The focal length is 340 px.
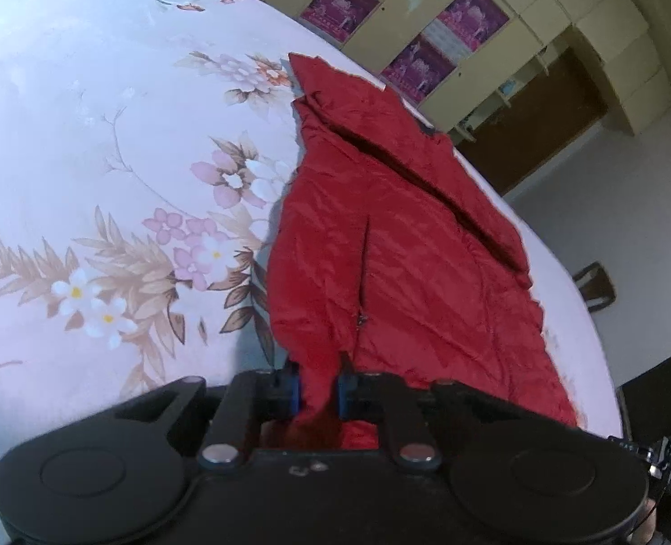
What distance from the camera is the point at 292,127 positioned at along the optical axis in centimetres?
26.8

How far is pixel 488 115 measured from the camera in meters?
2.733

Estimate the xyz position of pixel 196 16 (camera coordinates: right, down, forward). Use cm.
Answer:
(-16.2, -30.7, 28.8)

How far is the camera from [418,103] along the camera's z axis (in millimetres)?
2399

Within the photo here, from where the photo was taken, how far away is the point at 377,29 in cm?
200.0

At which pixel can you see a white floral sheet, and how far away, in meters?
[81,153], 0.120 meters

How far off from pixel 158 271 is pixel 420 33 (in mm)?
2668

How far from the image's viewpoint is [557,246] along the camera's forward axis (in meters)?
2.549

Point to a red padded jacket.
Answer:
(400, 243)

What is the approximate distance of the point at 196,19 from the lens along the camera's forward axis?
284mm

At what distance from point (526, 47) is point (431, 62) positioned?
0.821 m

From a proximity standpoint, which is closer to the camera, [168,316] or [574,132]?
[168,316]

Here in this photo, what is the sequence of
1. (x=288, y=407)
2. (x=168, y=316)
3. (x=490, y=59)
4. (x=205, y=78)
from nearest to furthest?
(x=288, y=407) < (x=168, y=316) < (x=205, y=78) < (x=490, y=59)

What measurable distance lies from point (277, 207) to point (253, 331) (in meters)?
0.085

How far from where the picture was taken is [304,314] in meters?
0.138

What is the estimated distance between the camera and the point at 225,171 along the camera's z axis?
0.185 m

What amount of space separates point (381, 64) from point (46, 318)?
8.859 ft

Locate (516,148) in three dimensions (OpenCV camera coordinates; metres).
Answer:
(1.861, -1.270, 2.914)

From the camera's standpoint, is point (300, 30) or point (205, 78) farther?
point (300, 30)
